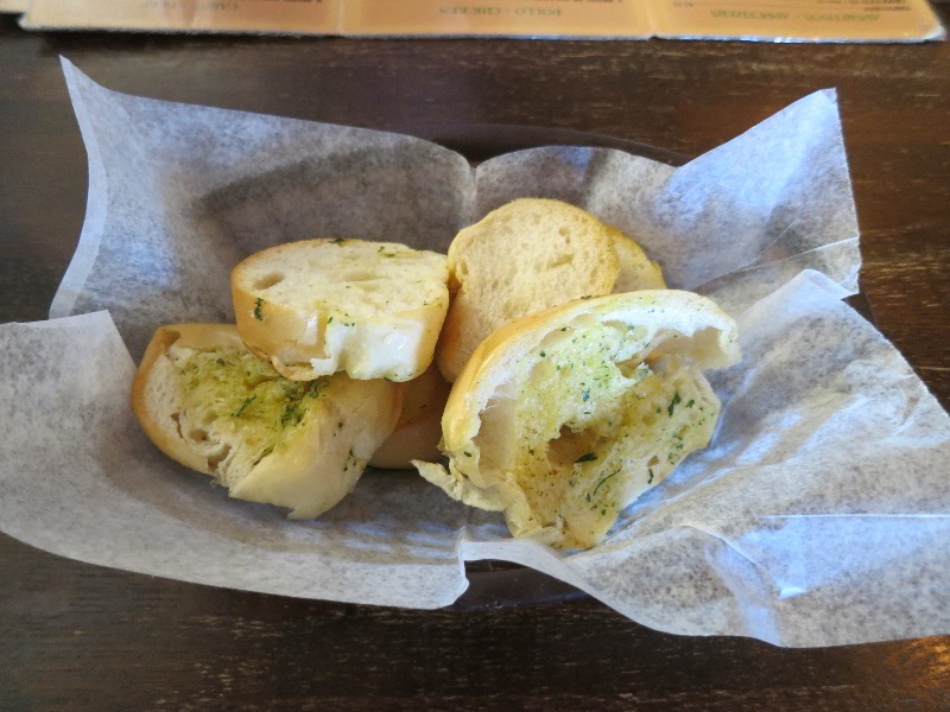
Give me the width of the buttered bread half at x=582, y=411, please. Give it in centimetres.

about 6.1 centimetres

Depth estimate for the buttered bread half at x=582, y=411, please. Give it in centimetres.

about 27.3 centimetres

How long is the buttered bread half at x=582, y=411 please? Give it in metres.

about 0.095 metres

